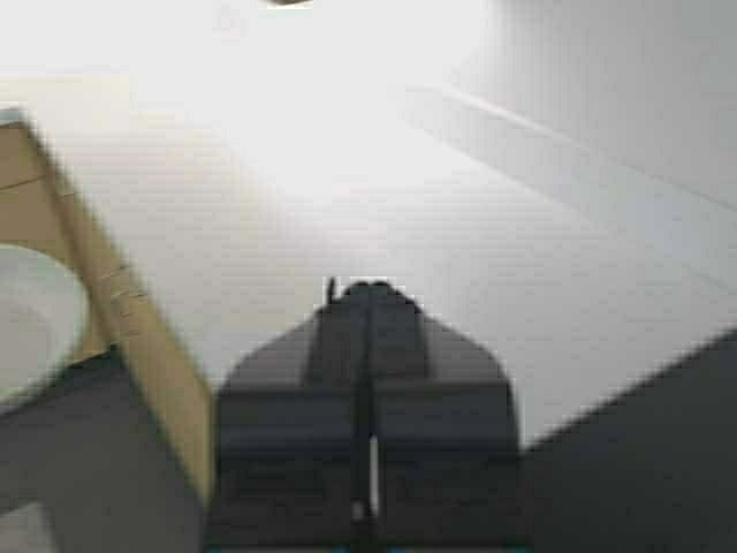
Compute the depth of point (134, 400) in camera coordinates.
Somewhere near 1684 mm.
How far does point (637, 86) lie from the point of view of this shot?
Maybe 789 mm.
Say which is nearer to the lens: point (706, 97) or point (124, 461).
Point (706, 97) is nearer.
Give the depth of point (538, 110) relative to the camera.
908 mm.
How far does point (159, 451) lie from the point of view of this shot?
Its depth is about 1571 mm.
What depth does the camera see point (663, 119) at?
Roughly 759 mm from the viewpoint.
